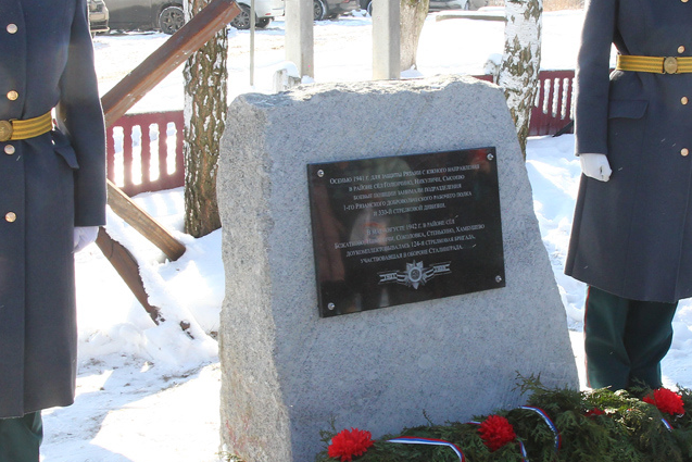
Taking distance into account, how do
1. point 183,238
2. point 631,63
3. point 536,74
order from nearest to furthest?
point 631,63, point 183,238, point 536,74

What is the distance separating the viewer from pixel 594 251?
342cm

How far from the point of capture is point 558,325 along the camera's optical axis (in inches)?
136

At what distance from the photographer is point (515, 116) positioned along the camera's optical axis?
7.39 meters

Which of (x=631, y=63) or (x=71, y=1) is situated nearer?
(x=71, y=1)

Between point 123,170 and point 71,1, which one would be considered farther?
point 123,170

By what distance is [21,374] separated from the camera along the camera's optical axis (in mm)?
2701

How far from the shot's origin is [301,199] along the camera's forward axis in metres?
2.97

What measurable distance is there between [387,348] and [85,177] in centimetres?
103

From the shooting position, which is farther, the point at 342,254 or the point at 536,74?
the point at 536,74

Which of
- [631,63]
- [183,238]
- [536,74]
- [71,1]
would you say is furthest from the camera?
[536,74]

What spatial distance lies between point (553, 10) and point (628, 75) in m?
31.1

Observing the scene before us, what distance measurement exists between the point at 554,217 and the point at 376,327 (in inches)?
146

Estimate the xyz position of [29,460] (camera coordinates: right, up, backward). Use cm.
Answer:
(-87, -63, -285)

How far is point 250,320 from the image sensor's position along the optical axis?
3105mm

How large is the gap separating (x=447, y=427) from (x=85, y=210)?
1.23 meters

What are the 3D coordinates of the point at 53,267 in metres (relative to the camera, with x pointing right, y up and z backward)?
(-0.78, -0.10, -2.76)

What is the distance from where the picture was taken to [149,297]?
4751 millimetres

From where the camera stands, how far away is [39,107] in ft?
8.86

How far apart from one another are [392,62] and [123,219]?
314 centimetres

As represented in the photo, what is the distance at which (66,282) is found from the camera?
9.18ft

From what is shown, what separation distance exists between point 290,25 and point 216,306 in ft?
9.96

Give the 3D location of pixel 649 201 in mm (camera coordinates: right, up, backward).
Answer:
(1008, 98, -3296)
